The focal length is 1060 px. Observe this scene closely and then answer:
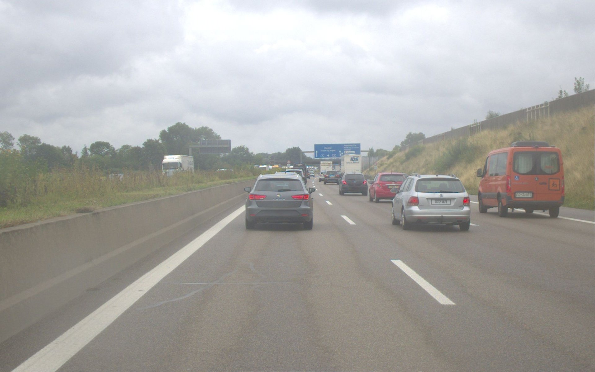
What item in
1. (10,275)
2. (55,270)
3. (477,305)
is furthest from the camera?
(477,305)

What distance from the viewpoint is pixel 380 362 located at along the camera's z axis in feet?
28.3

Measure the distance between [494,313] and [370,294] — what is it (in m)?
2.26

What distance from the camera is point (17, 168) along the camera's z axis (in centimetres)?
1673

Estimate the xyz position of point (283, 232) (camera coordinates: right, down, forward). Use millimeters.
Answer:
(-289, 1227, 25841)

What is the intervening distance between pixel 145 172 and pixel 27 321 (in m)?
27.2

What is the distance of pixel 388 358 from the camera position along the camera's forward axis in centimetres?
871

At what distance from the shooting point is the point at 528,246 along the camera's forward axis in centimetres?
2200

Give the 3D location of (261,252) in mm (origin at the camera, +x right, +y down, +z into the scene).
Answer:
(-630, 1298, 19647)

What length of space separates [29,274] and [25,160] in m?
7.62

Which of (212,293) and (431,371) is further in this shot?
(212,293)

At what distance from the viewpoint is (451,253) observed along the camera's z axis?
66.0 ft

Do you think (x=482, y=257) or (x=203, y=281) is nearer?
(x=203, y=281)

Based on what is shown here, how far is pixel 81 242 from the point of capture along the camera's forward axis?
41.9ft

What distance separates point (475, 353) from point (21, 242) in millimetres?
4376

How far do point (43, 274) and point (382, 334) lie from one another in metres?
3.49

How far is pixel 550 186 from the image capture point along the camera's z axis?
3359 centimetres

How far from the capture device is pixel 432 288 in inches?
552

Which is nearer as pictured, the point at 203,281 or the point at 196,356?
the point at 196,356

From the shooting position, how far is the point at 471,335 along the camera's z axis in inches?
394

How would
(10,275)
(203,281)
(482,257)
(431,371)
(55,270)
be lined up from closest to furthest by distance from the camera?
1. (431,371)
2. (10,275)
3. (55,270)
4. (203,281)
5. (482,257)

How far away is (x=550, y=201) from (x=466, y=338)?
80.6 ft

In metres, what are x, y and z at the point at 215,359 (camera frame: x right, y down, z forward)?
(-0.66, 1.44, 8.71)
